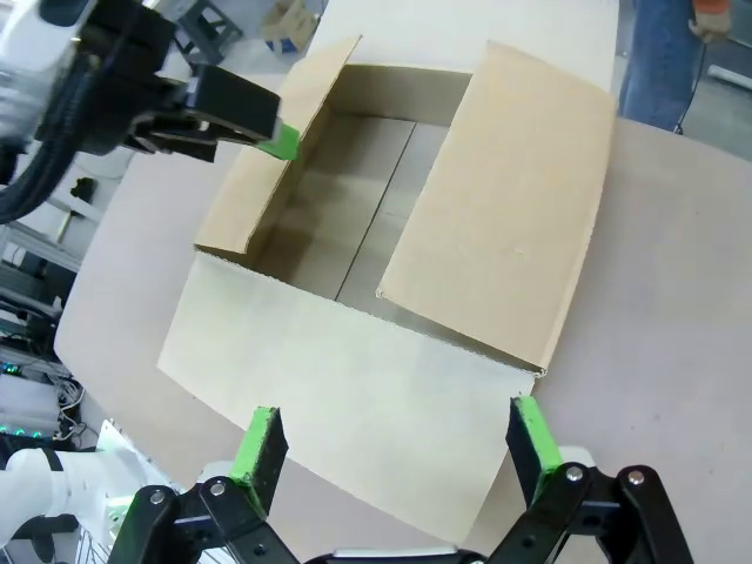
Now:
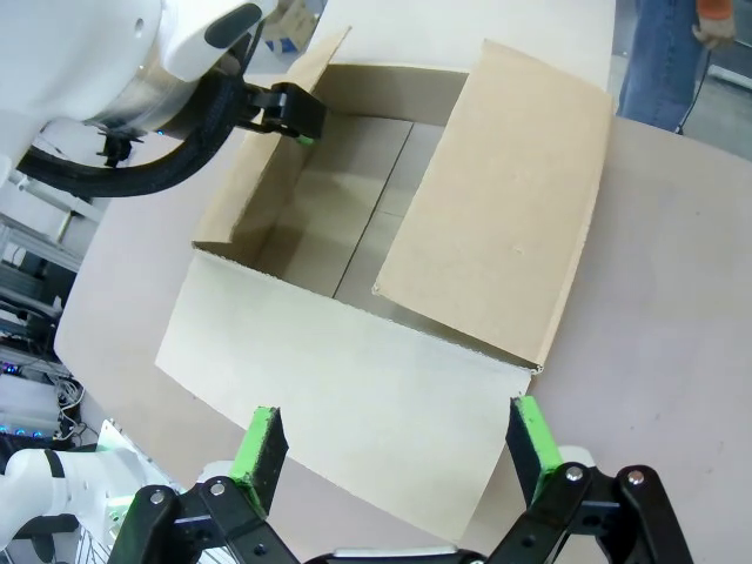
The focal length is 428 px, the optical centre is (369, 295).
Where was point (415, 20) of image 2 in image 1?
[417, 21]
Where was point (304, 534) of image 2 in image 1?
[305, 534]
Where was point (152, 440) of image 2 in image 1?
[152, 440]
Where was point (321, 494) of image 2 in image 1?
[322, 495]
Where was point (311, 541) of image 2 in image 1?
[312, 541]
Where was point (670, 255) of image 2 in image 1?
[671, 257]
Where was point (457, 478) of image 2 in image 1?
[460, 480]
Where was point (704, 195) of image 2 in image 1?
[705, 197]
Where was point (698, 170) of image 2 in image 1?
[699, 172]
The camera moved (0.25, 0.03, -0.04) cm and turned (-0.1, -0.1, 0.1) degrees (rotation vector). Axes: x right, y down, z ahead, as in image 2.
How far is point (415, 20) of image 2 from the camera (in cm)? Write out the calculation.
Match in image 1: (417, 21)
Lens distortion: too large to triangulate
Depth by eye ≈ 39.4 cm
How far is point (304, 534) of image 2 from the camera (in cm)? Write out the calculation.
Match in image 1: (305, 534)
Lens distortion: too large to triangulate
Depth by eye ≈ 41.1 cm
